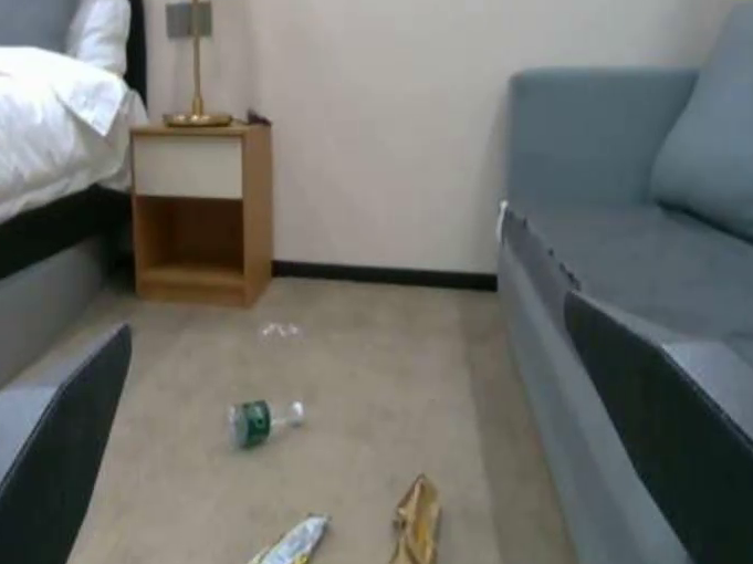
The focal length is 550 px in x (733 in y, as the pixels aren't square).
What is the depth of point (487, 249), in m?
1.916
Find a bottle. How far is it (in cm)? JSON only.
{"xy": [252, 421], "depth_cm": 108.4}
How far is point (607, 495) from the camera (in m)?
0.642
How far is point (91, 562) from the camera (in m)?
0.834
